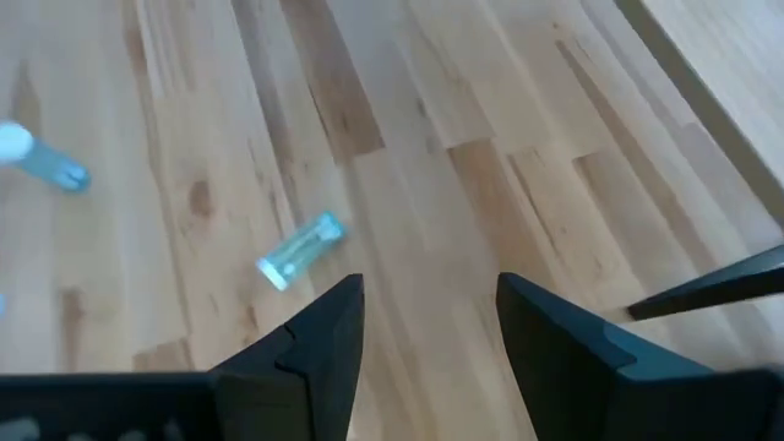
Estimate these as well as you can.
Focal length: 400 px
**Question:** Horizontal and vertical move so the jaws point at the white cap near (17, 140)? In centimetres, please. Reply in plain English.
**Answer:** 26.7 centimetres to the left and 1.4 centimetres up should do it.

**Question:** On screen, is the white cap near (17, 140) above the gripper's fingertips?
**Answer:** Yes.

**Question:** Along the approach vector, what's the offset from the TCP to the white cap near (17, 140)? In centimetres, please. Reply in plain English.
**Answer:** It's 16.9 centimetres.

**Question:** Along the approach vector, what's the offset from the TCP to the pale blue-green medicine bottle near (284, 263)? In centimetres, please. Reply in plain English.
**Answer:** 14.7 centimetres from the fingertips.

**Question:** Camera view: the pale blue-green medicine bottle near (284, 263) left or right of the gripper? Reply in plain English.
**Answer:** From what I can see, left.

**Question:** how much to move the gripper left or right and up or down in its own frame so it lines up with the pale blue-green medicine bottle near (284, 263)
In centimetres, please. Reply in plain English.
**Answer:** The sideways and vertical offset from the gripper's axis to the pale blue-green medicine bottle near (284, 263) is 8.9 centimetres to the left and 6.7 centimetres down.

